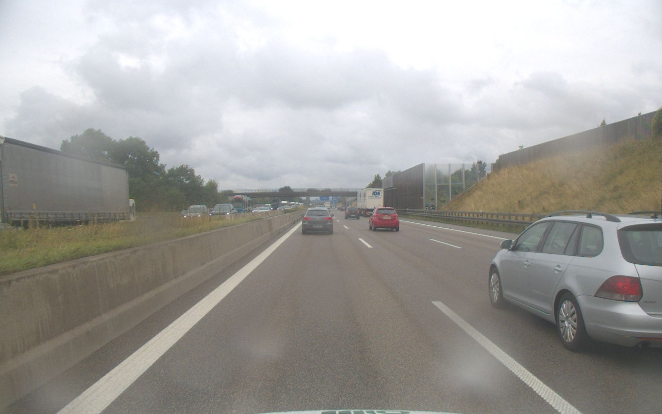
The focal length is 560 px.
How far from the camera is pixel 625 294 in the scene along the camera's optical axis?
5068mm

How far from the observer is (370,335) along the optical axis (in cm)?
671

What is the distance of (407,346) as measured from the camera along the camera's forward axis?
20.4ft

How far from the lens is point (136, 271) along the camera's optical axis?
7458mm

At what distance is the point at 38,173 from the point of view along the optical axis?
22580mm

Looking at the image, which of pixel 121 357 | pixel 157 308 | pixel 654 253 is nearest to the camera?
pixel 654 253

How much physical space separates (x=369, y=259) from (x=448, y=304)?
7.41 m

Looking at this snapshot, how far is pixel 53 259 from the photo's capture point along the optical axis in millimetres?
5686

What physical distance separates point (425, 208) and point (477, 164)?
10.1 metres

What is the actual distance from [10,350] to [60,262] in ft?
5.07

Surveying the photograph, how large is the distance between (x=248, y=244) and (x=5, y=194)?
954cm

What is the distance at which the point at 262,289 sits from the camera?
10.1m

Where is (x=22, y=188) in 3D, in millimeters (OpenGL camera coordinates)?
(-12109, 570, -21489)

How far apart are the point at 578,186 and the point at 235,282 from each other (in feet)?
125

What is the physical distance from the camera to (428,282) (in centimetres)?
1162

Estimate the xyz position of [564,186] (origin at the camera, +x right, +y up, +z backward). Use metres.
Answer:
(18.87, 1.35, -46.09)

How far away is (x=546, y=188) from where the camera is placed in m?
49.8

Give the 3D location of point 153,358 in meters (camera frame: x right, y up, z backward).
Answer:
(-1.82, -1.47, -5.54)

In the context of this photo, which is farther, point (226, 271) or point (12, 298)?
point (226, 271)

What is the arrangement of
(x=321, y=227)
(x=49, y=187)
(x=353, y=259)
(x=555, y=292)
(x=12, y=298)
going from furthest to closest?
(x=321, y=227), (x=49, y=187), (x=353, y=259), (x=555, y=292), (x=12, y=298)

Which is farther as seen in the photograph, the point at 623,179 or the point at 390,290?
the point at 623,179

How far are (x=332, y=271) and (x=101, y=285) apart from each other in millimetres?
7383

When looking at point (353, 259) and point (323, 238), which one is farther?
point (323, 238)
